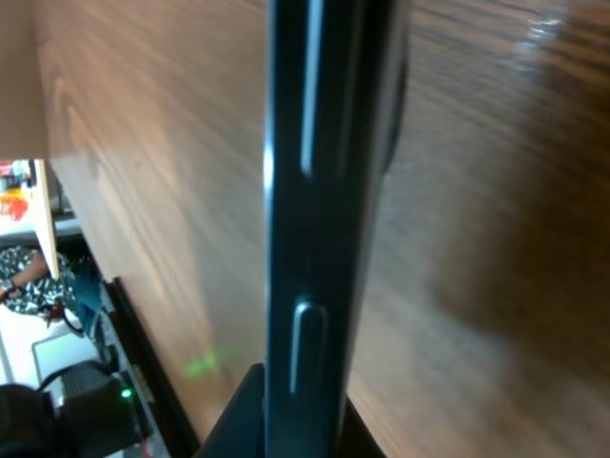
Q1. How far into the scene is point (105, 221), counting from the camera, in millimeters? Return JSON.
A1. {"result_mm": 486}

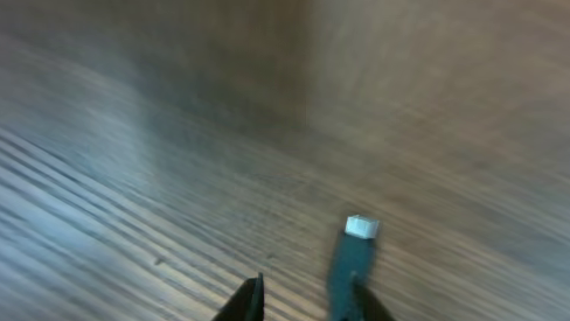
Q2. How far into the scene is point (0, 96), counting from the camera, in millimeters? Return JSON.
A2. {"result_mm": 152}

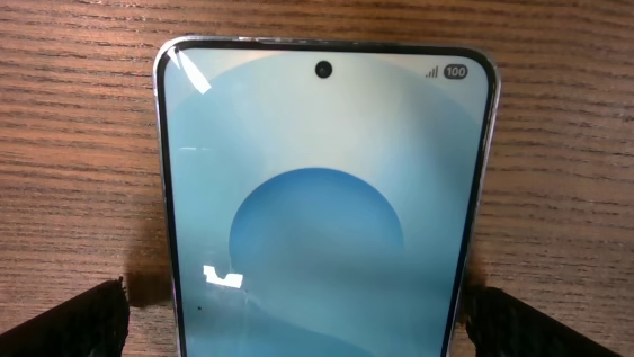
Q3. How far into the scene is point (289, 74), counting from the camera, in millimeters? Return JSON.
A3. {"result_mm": 76}

